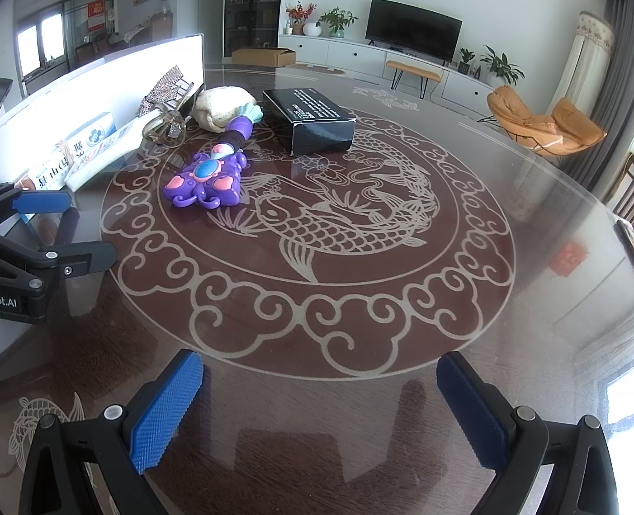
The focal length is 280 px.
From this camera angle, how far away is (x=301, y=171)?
0.21 m

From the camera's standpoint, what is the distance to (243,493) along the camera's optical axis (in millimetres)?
76

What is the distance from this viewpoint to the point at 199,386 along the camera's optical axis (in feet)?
0.33

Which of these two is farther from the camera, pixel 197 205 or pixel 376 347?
pixel 197 205

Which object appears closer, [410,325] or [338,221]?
[410,325]

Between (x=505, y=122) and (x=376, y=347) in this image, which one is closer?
(x=376, y=347)

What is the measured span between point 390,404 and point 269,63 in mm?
3048

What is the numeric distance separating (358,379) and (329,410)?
1.9 centimetres

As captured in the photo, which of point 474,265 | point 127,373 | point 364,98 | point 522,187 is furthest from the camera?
point 364,98

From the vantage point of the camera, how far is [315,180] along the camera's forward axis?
0.21m

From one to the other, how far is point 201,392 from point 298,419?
0.141 ft

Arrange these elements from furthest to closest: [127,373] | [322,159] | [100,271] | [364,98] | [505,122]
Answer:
1. [505,122]
2. [364,98]
3. [322,159]
4. [100,271]
5. [127,373]

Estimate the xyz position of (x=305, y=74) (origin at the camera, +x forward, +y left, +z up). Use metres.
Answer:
(0.446, 0.022, 0.348)

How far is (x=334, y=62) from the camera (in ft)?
7.66

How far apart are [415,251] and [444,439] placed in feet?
0.37

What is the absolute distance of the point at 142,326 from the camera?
0.12m

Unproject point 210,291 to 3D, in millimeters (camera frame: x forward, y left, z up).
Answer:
(135, 54, -17)

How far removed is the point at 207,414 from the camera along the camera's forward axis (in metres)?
0.10

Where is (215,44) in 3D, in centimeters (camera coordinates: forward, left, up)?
(283.0, 139.2, 298.9)

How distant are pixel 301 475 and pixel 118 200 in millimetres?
220

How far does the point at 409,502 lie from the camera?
0.08m

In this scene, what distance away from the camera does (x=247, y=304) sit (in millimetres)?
132

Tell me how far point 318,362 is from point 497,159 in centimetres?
35.5
